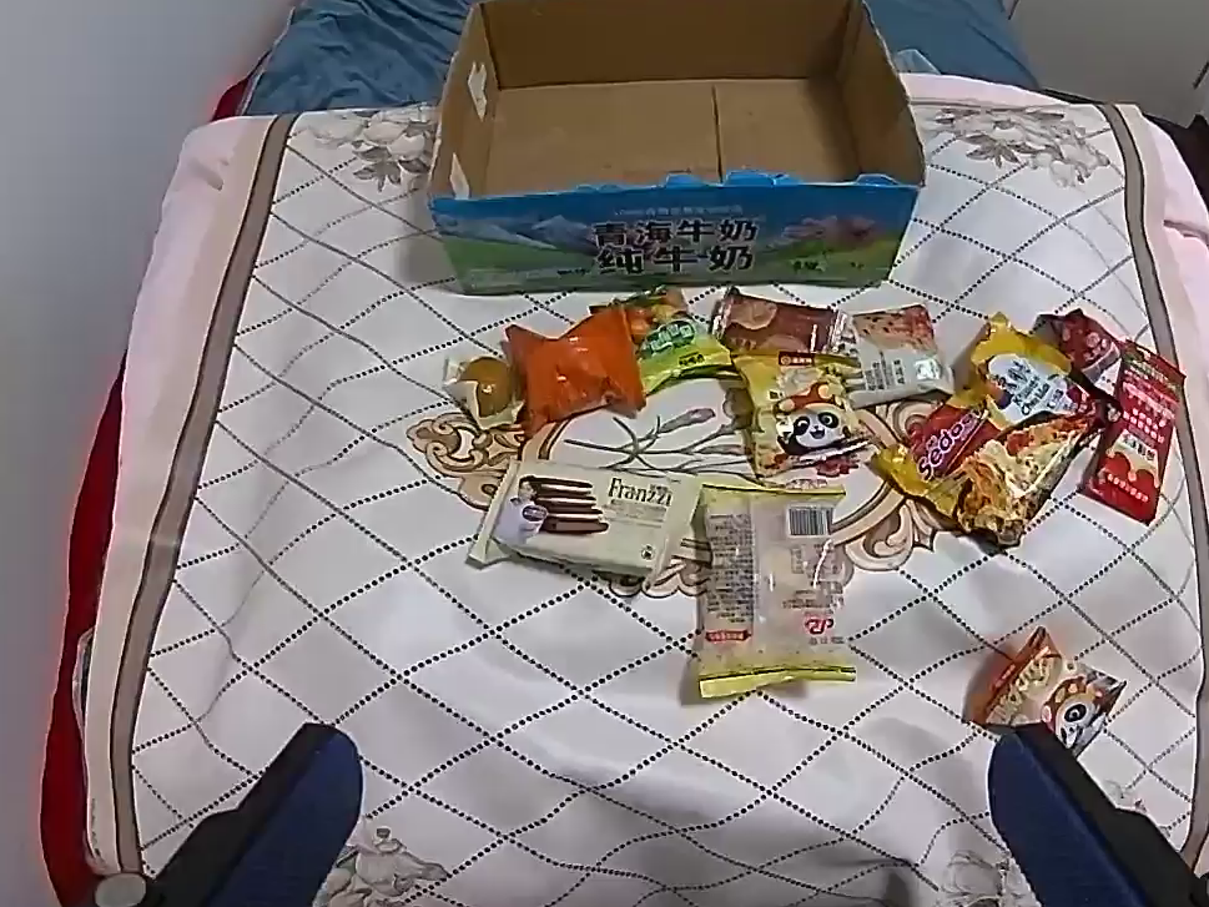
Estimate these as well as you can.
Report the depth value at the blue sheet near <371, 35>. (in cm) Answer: About 115.1 centimeters
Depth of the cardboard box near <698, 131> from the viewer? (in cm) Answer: About 60.8 centimeters
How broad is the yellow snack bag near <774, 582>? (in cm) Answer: About 7.9 centimeters
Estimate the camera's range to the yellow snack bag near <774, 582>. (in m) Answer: About 0.417 meters
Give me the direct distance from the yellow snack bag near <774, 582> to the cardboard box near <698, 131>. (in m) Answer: About 0.411 meters
